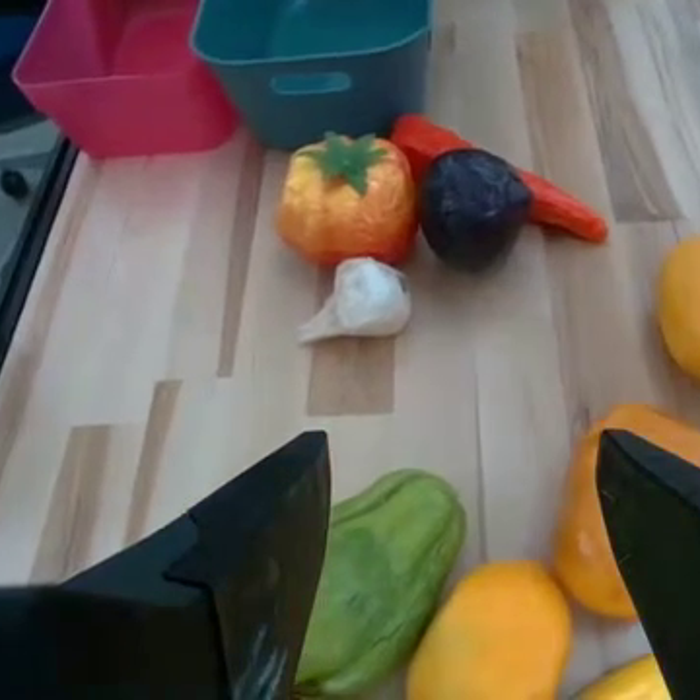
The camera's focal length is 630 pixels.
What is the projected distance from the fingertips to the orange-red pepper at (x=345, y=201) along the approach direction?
Around 0.237 m forward.
